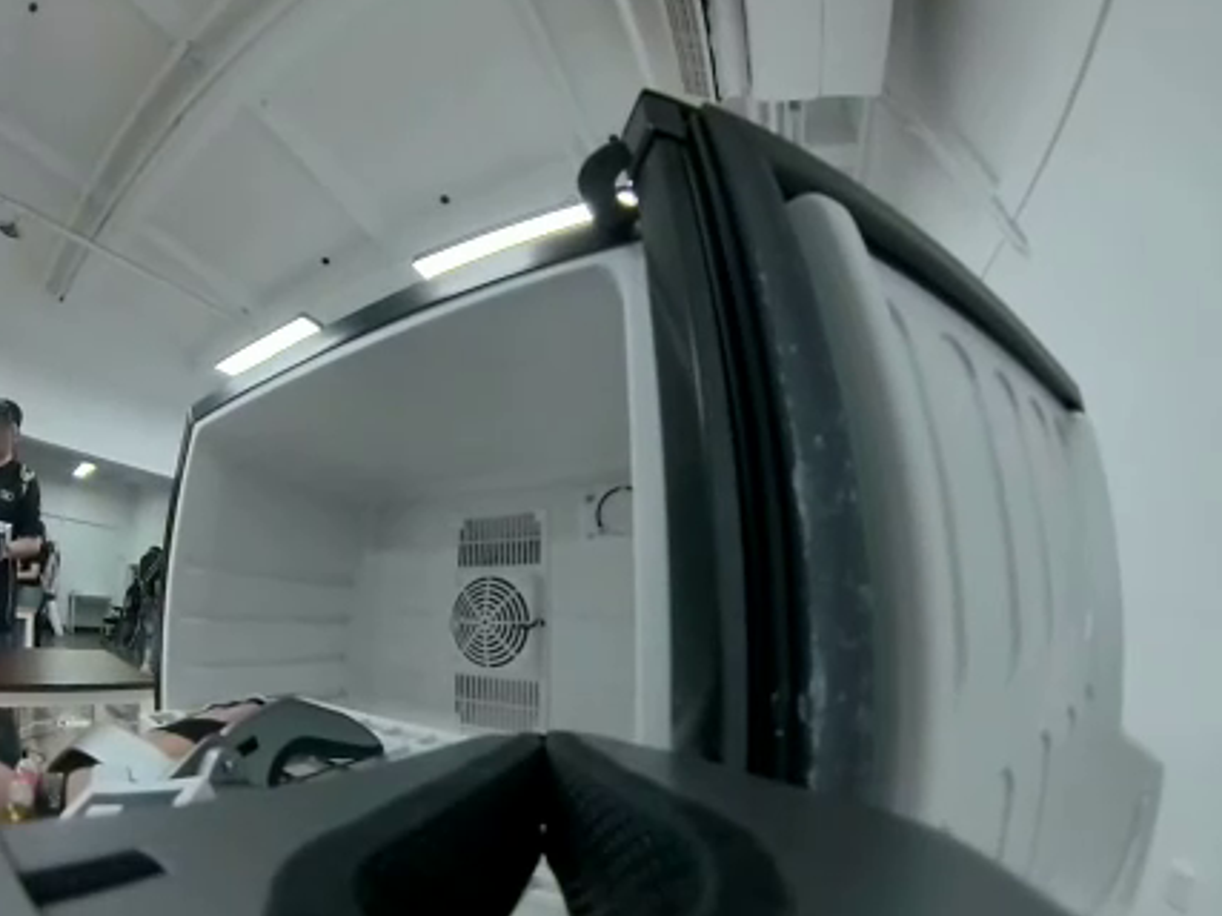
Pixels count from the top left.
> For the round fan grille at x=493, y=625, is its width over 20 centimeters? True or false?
False
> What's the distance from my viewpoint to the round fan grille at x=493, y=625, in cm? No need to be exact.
38 centimeters
